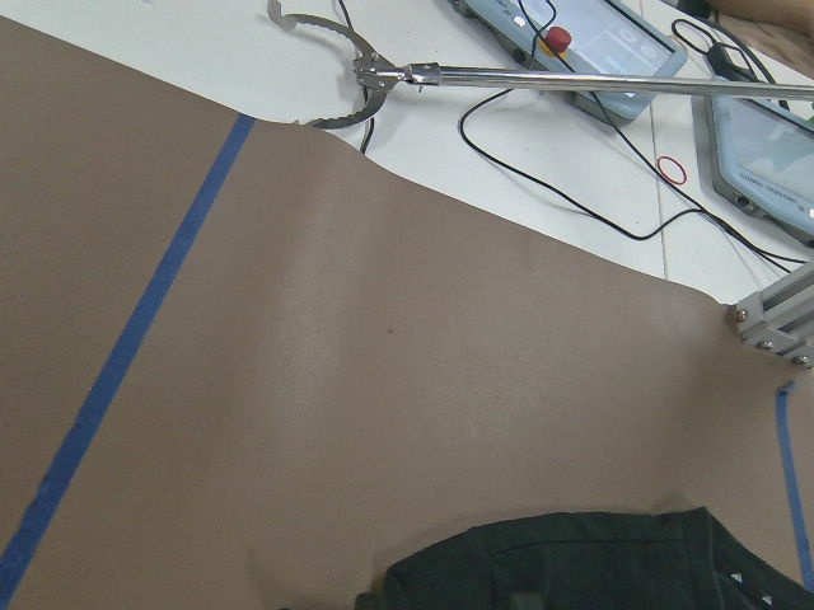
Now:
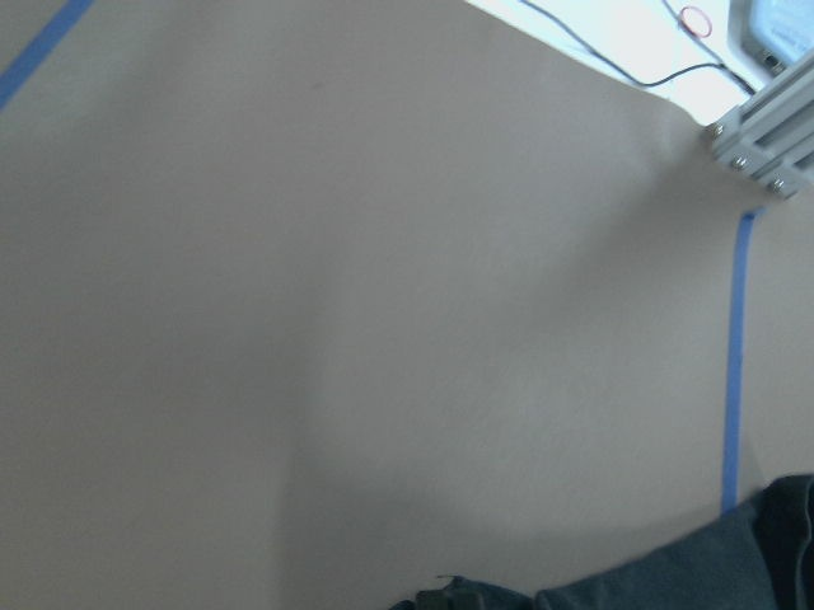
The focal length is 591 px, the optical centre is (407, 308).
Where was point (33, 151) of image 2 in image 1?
[144, 453]
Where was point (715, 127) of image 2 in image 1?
[737, 311]
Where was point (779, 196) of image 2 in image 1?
[802, 367]
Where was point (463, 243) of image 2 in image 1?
[548, 472]
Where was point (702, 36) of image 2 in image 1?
[679, 183]
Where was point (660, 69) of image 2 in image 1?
[651, 221]
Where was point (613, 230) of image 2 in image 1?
[673, 431]
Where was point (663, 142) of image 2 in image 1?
[695, 330]
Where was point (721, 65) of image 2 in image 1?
[701, 209]
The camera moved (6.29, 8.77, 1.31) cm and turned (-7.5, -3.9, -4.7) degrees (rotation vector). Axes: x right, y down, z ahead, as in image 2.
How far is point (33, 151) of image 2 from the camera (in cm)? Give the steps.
Same point in image 1: (144, 453)
Lens distortion: small
Without the rotation = (144, 453) rotated by (7.5, 3.9, 4.7) degrees = (188, 351)
Parallax in y = 351 - 151 = 200 px
Pixels from centre = 351 - 308 = 43 px
Depth = (focal length * move down - pixels from centre * move ahead) / parallax = (591 * 8.77 - 43 * 1.31) / 200 = (5183.07 - 56.33) / 200 = 5126.74 / 200 = 25.6 cm
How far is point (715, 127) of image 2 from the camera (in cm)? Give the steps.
Same point in image 1: (737, 311)
Lens distortion: small
Without the rotation = (737, 311) rotated by (7.5, 3.9, 4.7) degrees = (796, 262)
Parallax in y = 262 - 127 = 135 px
Pixels from centre = 262 - 308 = -46 px
Depth = (focal length * move down - pixels from centre * move ahead) / parallax = (591 * 8.77 - (-46) * 1.31) / 135 = (5183.07 - (-60.26)) / 135 = 5243.33 / 135 = 38.8 cm
